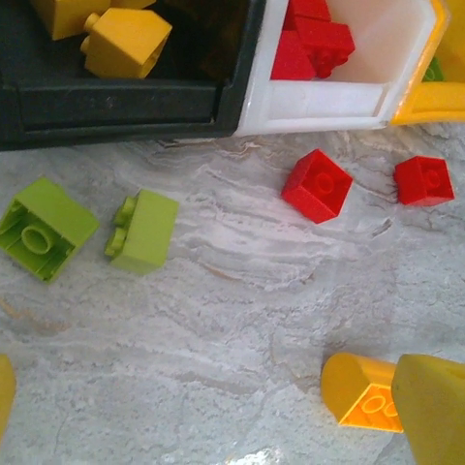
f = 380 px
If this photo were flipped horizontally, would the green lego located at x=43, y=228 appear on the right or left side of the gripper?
right

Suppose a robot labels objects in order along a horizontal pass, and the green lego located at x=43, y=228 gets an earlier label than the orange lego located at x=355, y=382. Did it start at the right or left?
left

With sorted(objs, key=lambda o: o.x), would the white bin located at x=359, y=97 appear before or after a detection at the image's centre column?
after

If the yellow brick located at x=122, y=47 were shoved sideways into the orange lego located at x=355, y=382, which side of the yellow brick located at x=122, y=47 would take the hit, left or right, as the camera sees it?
right

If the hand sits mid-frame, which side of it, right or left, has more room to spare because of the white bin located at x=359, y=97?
left

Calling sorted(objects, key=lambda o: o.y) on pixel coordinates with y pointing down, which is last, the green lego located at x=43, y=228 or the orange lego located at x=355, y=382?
the orange lego

